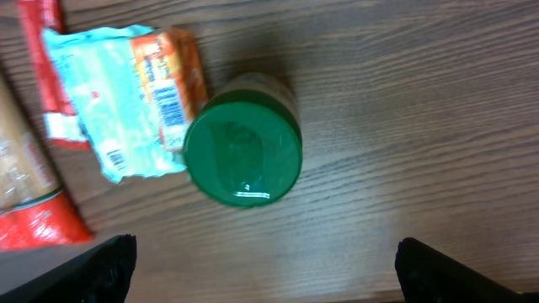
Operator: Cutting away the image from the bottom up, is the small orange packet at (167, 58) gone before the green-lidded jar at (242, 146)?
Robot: no
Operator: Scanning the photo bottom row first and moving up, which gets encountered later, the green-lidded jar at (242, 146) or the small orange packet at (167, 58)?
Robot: the small orange packet
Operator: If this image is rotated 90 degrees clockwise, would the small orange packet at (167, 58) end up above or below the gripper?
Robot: above
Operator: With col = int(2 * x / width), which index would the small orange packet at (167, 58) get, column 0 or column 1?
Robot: column 0
